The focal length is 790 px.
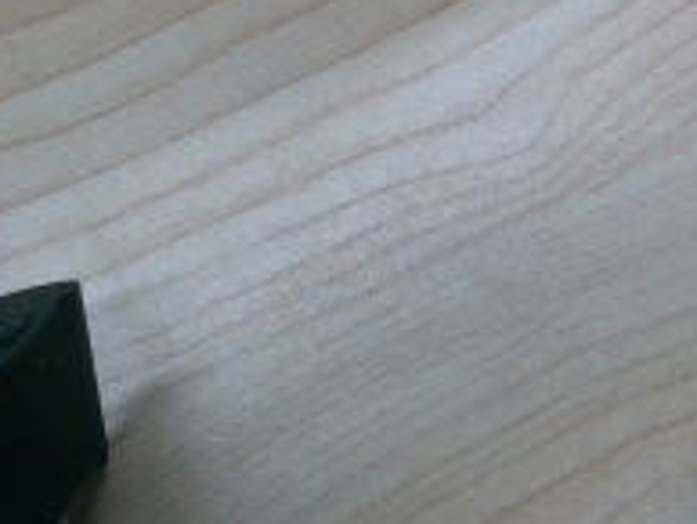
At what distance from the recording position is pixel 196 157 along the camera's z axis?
0.11 m

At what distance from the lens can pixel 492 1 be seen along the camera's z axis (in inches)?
4.83

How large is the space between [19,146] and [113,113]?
1.4 centimetres

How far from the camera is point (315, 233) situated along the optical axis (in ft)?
0.35

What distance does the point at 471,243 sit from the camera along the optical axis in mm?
105

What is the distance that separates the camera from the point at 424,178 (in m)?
0.11

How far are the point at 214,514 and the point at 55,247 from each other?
1.67 inches

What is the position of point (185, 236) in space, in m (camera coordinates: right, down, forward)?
(-0.021, -0.003, 0.108)

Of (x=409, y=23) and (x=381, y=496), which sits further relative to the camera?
(x=409, y=23)

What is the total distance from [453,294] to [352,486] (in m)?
0.03

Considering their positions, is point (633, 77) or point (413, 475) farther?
point (633, 77)

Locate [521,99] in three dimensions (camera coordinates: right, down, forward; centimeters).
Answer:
(2.5, -2.3, 11.4)

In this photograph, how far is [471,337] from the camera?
0.10m

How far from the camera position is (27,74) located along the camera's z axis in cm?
12.2

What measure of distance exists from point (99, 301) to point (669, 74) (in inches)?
3.42

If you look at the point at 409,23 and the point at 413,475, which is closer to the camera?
the point at 413,475

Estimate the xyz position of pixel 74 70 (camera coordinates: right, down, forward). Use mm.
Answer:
(-40, -28, 122)

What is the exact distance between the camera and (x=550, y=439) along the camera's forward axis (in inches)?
3.66

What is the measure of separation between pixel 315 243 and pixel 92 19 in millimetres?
52

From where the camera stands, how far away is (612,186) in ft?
0.35

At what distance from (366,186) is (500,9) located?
0.122 feet
